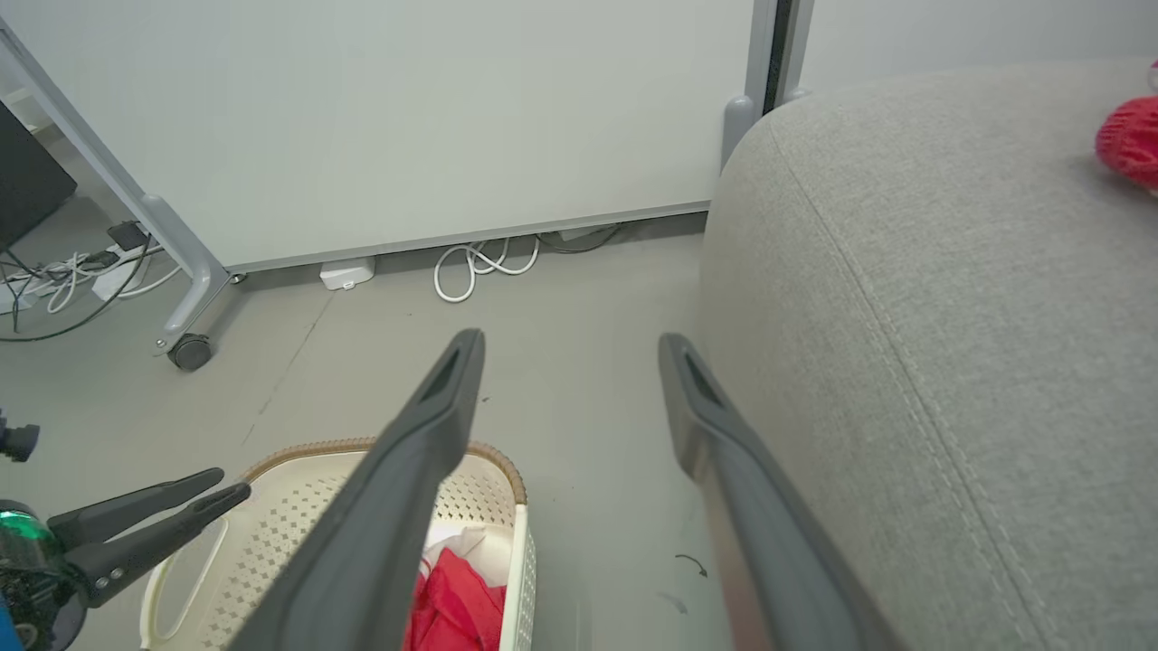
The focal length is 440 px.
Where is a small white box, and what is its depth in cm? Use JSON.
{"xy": [346, 272], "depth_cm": 83.6}
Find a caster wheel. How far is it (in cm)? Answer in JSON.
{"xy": [191, 351], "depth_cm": 73.6}
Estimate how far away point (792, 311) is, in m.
0.249
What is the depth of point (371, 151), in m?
0.663
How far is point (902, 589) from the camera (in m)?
0.153
